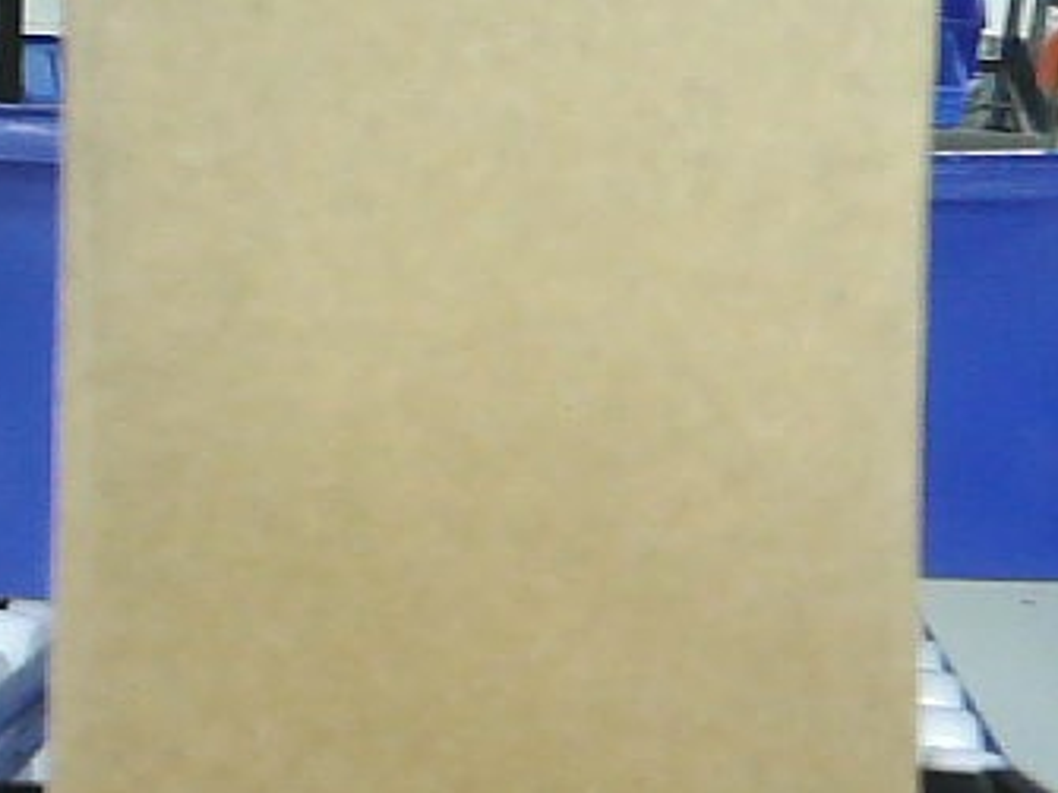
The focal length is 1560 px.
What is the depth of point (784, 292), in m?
0.076
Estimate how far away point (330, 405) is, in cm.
7.3
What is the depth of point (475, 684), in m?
0.075
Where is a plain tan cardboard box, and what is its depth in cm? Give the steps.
Position in the image: (487, 475)
Edge pixels: (61, 495), (917, 509)
Apparent span = sqrt((917 - 61)^2 + (509 - 495)^2) = 856 px
Actual span ≈ 4.3 cm
Distance = focal length * actual span / apparent span = 1560 * 4.3 / 856 = 7.8 cm
